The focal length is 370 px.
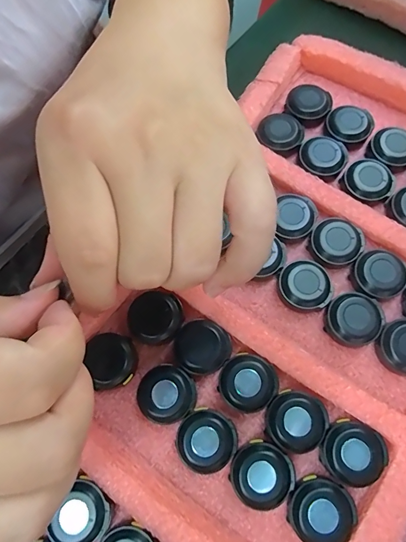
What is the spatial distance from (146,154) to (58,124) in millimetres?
28

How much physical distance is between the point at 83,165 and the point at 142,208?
0.86 inches

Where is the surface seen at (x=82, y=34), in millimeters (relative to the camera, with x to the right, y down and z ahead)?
(-67, -132, 209)

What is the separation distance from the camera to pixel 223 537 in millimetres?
179

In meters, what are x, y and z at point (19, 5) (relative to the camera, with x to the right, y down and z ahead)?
(-0.086, -0.123, 0.174)

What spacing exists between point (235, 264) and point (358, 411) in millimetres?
113

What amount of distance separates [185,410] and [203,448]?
21 millimetres

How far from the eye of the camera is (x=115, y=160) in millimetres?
116

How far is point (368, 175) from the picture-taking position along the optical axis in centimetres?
23.2

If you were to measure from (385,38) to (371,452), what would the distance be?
12.30 inches

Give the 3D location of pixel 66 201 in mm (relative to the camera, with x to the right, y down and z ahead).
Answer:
(-42, -22, 116)

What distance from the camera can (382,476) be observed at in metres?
0.18

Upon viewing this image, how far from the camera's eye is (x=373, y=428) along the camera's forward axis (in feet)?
0.62

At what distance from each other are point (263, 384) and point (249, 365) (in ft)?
0.04

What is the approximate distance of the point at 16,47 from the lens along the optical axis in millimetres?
181

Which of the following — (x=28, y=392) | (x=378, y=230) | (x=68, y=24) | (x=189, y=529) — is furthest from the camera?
(x=378, y=230)

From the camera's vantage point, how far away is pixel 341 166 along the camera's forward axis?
24.0cm

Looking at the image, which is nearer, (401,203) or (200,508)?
(200,508)

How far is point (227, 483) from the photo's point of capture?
0.628 feet

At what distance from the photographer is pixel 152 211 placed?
0.12 metres

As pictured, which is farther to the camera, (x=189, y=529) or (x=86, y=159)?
(x=189, y=529)

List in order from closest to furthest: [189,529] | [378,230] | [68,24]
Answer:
[189,529] < [68,24] < [378,230]
